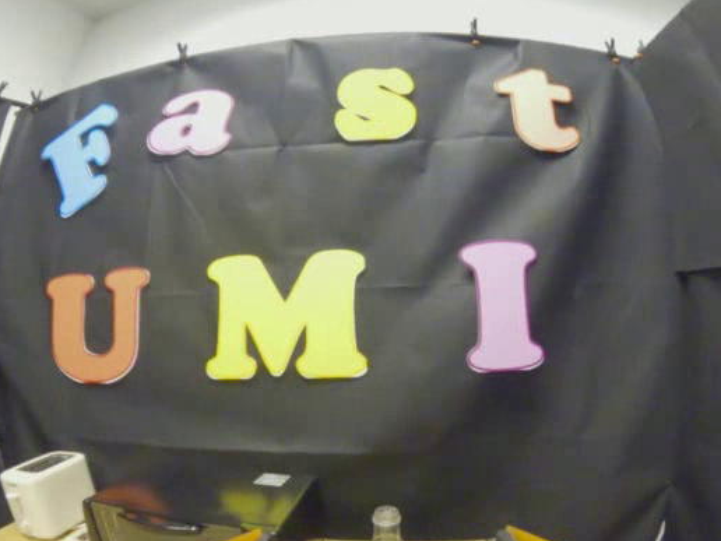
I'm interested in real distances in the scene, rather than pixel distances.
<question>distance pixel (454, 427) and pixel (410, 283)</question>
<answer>My estimate is 0.355 m.</answer>
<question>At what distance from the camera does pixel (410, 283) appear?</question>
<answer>The depth is 0.947 m.</answer>
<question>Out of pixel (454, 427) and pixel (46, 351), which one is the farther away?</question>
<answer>Pixel (46, 351) is further away.</answer>
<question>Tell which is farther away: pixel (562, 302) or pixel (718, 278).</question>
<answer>Pixel (562, 302) is deeper.</answer>
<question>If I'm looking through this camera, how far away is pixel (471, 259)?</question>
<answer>About 0.925 m.</answer>
